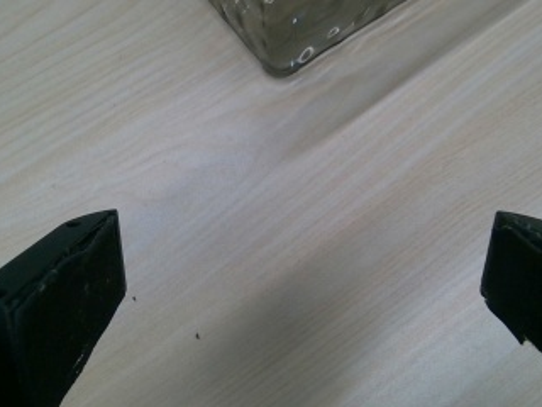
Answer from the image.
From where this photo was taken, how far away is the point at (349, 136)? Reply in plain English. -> From where the picture was taken, the point at (349, 136) is about 6.6 inches away.
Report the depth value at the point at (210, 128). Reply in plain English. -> The z-distance from the camera to the point at (210, 128) is 6.7 inches.
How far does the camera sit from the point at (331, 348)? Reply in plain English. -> By my estimate, the point at (331, 348) is 5.6 inches from the camera.
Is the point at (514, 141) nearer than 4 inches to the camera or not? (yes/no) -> no
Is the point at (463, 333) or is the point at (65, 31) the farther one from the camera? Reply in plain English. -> Out of the point at (463, 333) and the point at (65, 31), the one further from the camera is the point at (65, 31).
